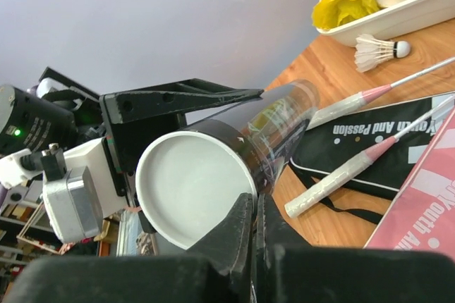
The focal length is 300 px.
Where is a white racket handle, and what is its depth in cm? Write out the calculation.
Pixel: (360, 161)
Endpoints: (287, 213), (368, 156)
Size in pixels = sqrt((368 - 287)^2 + (213 - 156)^2) = 99 px
Actual size: about 16.1 cm
Depth = focal length * actual size / size in pixels = 300 * 16.1 / 99 = 48.8 cm
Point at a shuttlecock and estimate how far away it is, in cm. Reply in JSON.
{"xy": [375, 51], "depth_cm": 51.6}
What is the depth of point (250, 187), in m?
0.146
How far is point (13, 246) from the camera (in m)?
4.529
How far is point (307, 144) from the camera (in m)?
0.565
